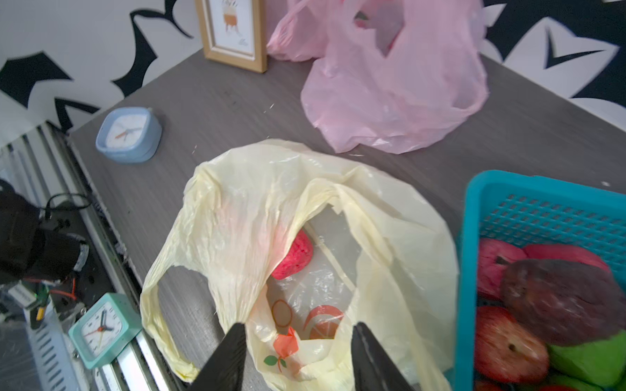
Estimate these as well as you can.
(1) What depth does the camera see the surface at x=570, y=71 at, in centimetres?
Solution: 40.8 cm or so.
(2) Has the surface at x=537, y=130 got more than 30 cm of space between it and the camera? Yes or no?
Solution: yes
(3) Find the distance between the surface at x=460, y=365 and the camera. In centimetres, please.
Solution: Somewhere near 18.6 cm.
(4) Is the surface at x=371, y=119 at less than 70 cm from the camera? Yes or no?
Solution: yes
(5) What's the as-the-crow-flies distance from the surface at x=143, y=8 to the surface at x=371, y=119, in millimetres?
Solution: That's roughly 516 mm.
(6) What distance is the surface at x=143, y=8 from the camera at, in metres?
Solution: 0.470 m or so.
